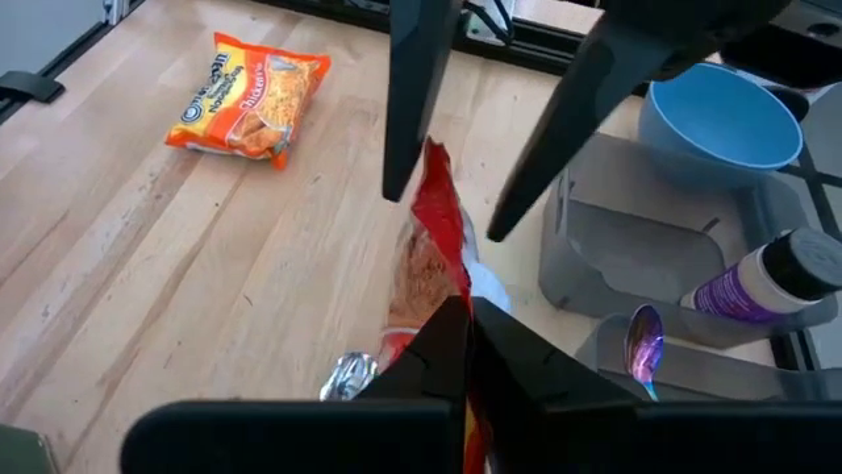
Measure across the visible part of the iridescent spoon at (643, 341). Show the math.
Physical span ≈ 5.1 cm
Opposite edges: (639, 382), (648, 306)
Span in the image = √((648 - 639)² + (382 - 306)²) = 77 px
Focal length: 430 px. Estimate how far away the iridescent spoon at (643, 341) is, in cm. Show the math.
Distance from the camera = focal length × physical span / span in the image = 430 × 5.1 / 77 = 28.5 cm
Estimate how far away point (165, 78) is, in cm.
44.7
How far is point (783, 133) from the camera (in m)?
0.414
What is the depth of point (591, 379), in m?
0.063
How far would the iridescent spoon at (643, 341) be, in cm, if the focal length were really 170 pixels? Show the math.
Distance from the camera = focal length × physical span / span in the image = 170 × 5.1 / 77 = 11.3 cm
